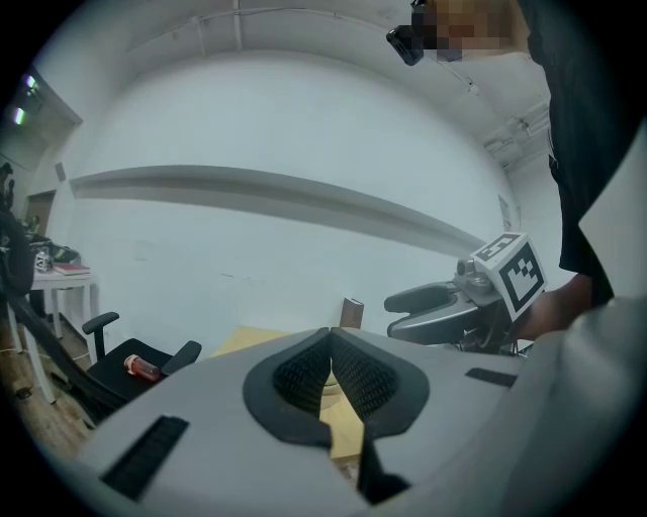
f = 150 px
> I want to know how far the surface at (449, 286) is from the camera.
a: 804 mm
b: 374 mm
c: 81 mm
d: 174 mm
d
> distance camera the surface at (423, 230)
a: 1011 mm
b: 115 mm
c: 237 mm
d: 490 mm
a
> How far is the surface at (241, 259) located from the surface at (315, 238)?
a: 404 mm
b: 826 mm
a
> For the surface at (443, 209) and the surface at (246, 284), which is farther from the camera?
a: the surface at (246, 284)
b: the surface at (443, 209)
b
